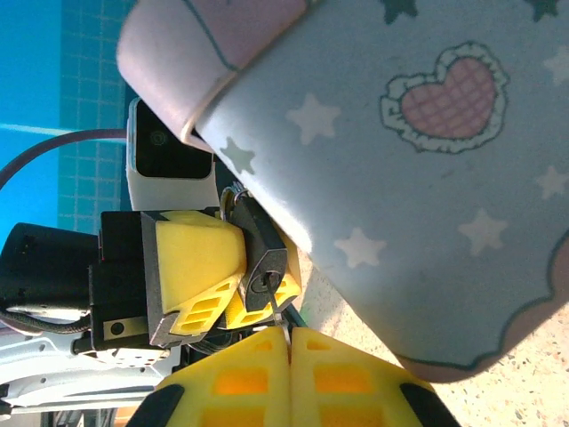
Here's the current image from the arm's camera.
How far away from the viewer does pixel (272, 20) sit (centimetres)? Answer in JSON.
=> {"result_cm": 5.5}
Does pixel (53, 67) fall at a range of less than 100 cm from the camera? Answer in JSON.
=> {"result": true}
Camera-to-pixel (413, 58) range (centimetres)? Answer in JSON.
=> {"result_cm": 5.2}
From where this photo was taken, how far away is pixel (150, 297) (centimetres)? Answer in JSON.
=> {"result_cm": 13.7}
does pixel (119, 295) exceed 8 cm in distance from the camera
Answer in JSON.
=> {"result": true}
